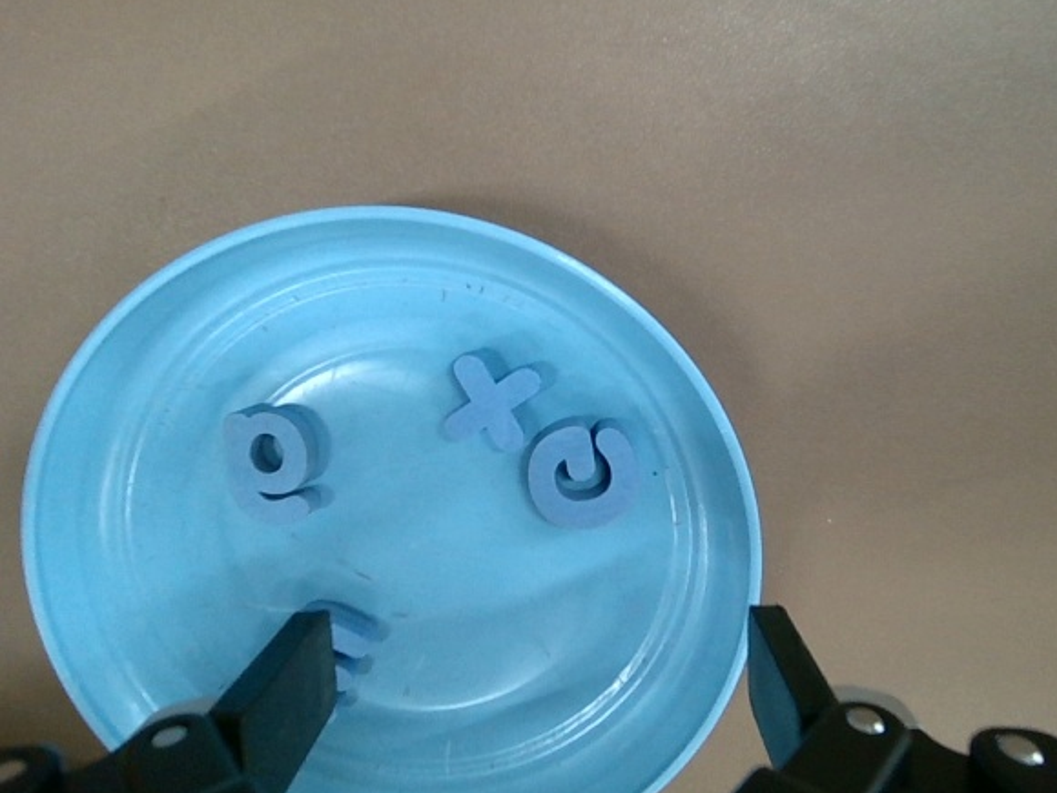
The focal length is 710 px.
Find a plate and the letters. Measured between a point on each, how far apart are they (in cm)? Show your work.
Plate: pixel (148, 380), depth ~ 19.1 cm
Letters: pixel (584, 474), depth ~ 20.1 cm
Difference across the image ~ 12.2 cm
Depth difference = 20.1 - 19.1 = 1.0 cm
Total distance = sqrt(difference across the image**2 + depth difference**2) = sqrt(12.2**2 + 1.0**2) = 12.2 cm
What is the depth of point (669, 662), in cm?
20.8
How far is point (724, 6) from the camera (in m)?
0.187
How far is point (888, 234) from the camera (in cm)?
20.0
